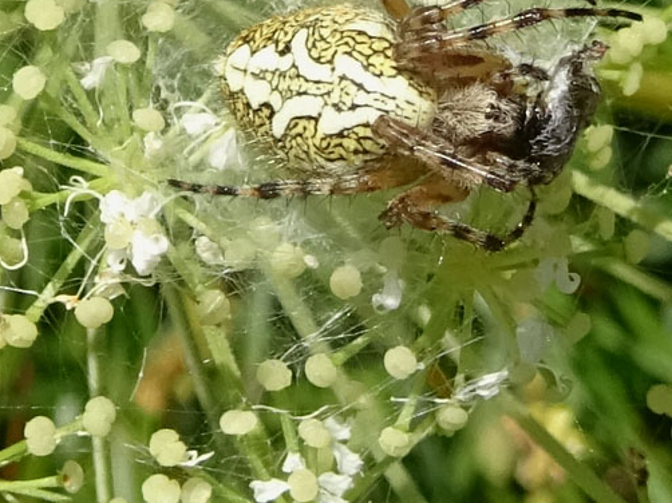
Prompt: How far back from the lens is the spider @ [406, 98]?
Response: 75mm

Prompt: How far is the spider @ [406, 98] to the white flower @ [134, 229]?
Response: 13mm

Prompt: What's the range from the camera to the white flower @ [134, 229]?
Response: 70mm

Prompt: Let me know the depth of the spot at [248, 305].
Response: 75mm

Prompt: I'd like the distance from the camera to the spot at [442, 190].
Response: 76mm

